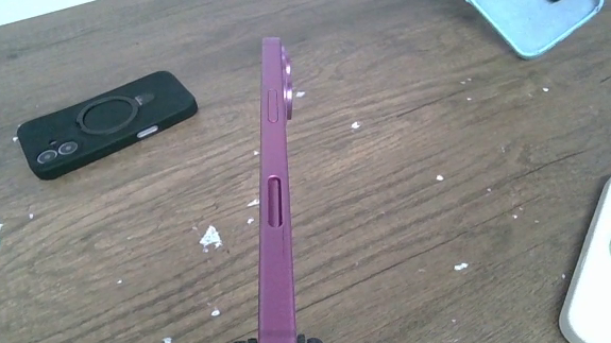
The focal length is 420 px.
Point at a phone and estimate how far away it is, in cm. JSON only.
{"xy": [64, 140], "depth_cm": 35.4}
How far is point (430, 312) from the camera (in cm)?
24.9
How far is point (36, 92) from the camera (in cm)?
42.5
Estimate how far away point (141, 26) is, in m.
0.499
